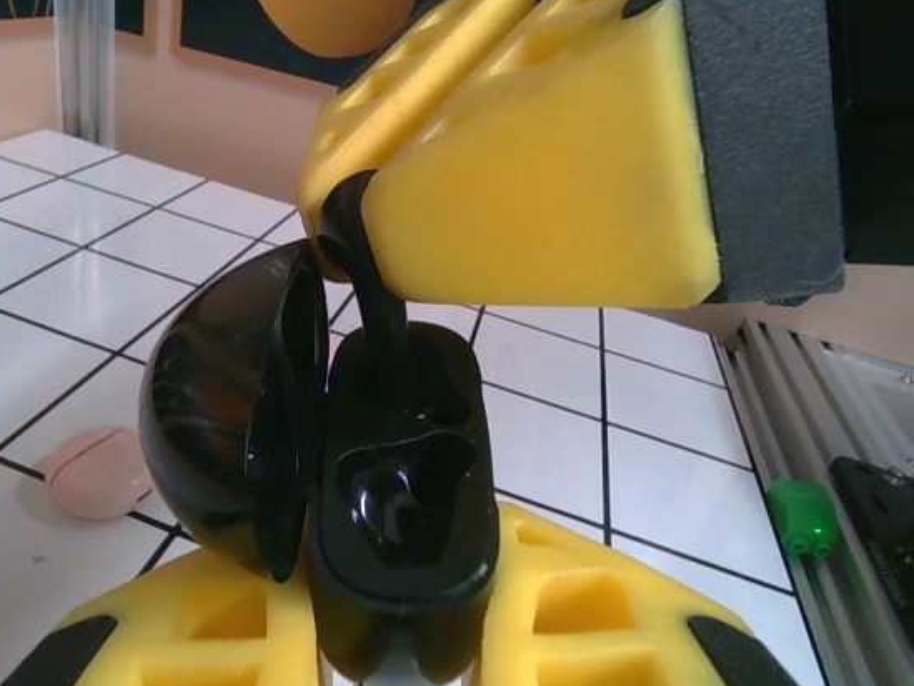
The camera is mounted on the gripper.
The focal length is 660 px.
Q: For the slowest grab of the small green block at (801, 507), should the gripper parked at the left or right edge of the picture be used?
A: Left
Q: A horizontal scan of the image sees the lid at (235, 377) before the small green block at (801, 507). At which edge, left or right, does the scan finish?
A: Right
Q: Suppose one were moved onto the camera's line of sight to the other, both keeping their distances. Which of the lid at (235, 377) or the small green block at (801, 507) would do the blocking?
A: The lid
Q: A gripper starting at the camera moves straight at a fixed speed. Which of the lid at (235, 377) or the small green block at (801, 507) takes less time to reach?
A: The lid
